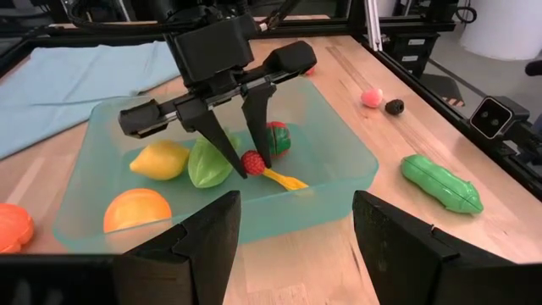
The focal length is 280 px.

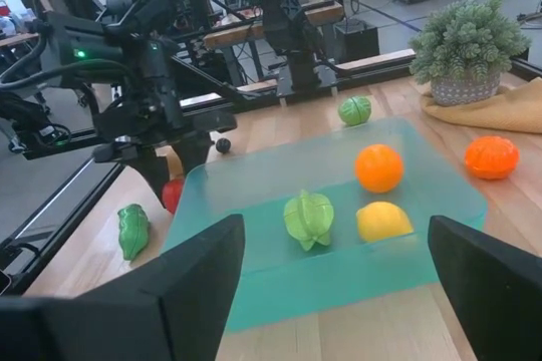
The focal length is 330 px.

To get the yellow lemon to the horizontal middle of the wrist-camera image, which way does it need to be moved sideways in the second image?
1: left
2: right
1: left
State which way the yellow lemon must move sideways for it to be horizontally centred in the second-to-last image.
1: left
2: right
2: right
